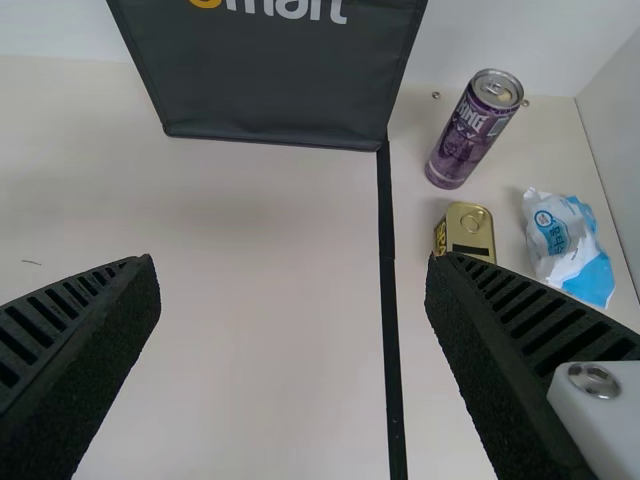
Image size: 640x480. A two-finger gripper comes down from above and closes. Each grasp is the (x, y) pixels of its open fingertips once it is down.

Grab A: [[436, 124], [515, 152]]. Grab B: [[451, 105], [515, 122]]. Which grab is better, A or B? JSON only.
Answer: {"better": "B", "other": "slips"}

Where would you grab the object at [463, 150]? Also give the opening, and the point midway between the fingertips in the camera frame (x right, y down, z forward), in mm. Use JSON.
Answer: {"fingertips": [[451, 93], [517, 127]], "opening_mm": 78, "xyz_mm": [177, -140, 423]}

